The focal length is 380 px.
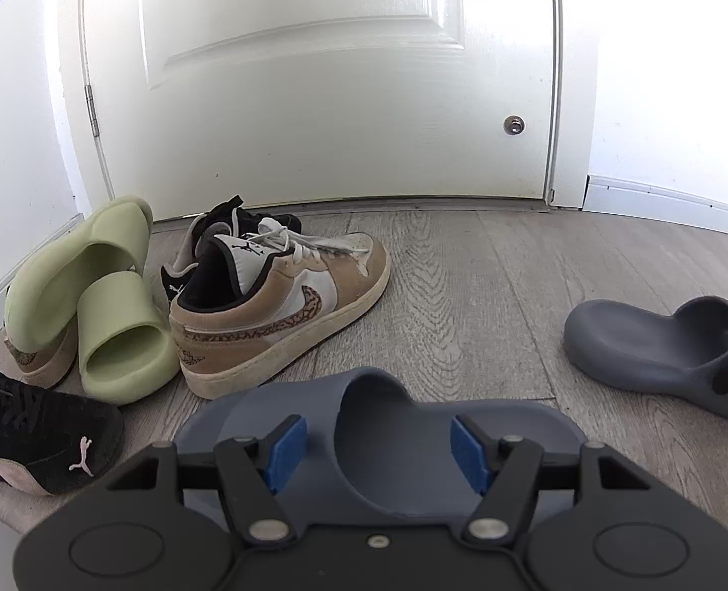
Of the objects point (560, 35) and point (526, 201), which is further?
point (526, 201)

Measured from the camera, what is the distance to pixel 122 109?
485 mm

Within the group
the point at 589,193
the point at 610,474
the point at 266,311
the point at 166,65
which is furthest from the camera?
the point at 589,193

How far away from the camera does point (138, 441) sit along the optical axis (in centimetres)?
23.8

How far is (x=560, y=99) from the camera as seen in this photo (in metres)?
0.446

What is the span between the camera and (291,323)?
283 millimetres

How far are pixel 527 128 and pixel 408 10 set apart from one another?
0.803 feet

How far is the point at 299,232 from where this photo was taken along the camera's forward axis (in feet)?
1.591

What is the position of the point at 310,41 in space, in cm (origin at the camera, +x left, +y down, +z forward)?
(7.8, -36.0, 43.7)

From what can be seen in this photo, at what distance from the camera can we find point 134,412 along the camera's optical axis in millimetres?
264

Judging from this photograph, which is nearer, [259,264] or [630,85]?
[259,264]

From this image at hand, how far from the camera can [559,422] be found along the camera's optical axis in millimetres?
192

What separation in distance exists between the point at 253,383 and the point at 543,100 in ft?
1.742

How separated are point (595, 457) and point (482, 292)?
0.995ft

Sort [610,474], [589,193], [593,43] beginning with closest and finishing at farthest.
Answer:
[610,474], [593,43], [589,193]

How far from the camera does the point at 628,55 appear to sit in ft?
1.255

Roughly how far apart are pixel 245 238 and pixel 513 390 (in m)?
0.249

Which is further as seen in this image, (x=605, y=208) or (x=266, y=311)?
(x=605, y=208)

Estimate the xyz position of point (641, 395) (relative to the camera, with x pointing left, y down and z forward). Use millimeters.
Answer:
(-226, 77, 235)

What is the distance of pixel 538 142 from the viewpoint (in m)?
0.493

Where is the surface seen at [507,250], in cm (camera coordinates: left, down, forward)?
(-17.7, -5.9, 44.0)

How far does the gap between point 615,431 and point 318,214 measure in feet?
1.605

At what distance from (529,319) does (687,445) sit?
18.9 cm
